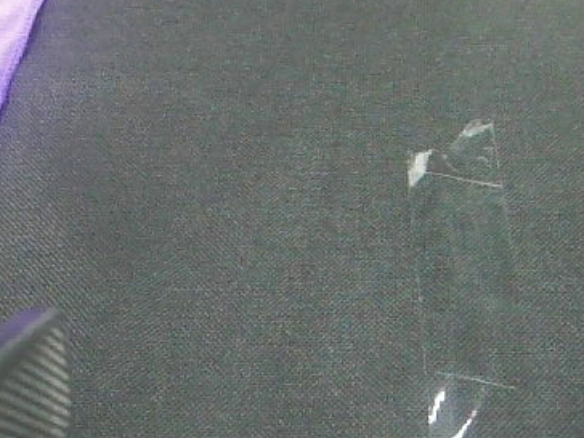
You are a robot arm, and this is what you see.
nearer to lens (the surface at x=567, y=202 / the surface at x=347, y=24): the surface at x=567, y=202
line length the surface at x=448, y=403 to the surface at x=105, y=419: 138 millimetres
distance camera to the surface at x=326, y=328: 348 millimetres
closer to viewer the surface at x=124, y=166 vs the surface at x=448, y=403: the surface at x=448, y=403
